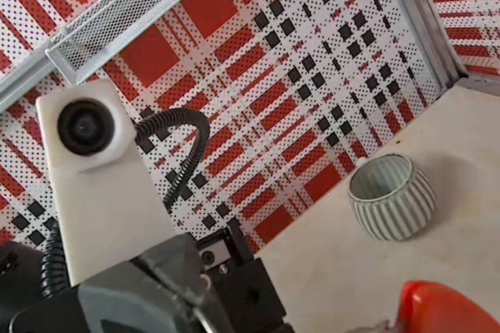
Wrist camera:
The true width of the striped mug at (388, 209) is 9.4 centimeters.
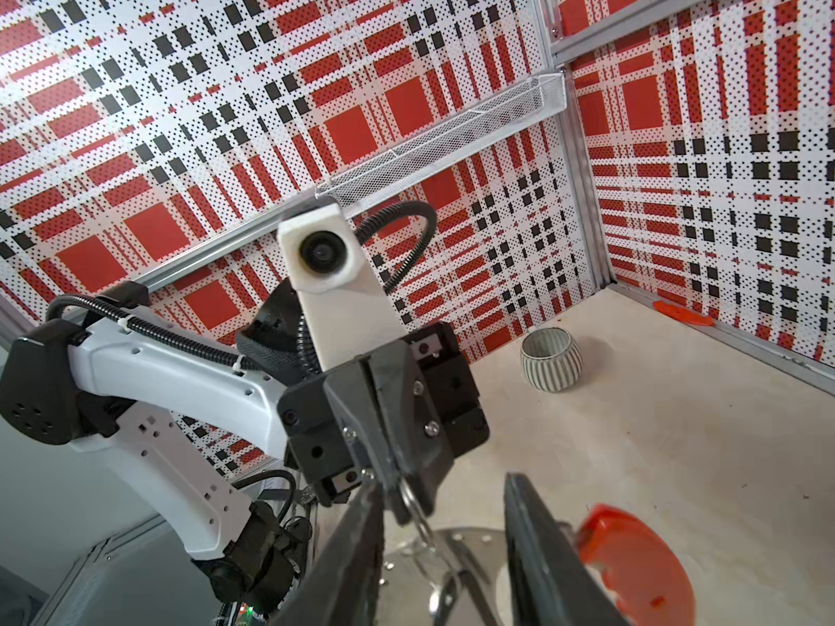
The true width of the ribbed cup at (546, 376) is 9.4 centimeters.
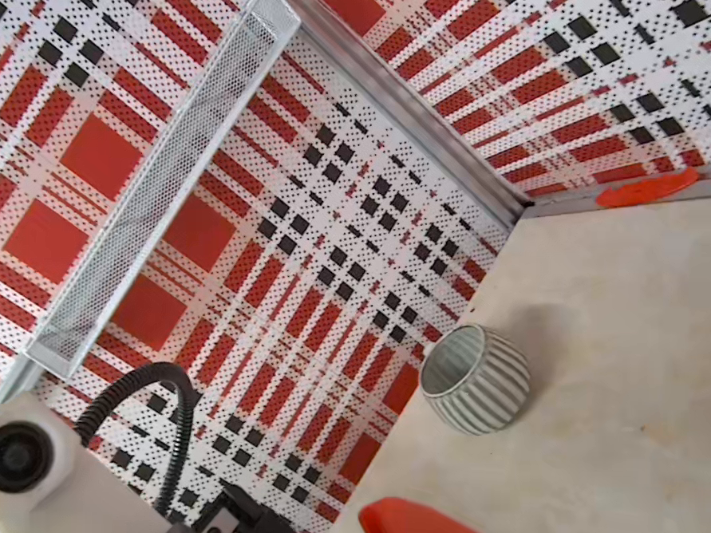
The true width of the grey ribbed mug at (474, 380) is 10.8 centimeters.
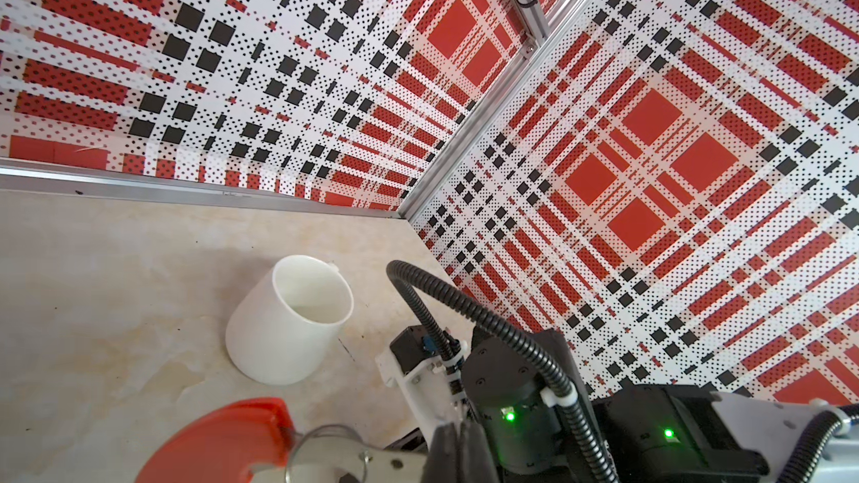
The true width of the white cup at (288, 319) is 8.3 centimeters.
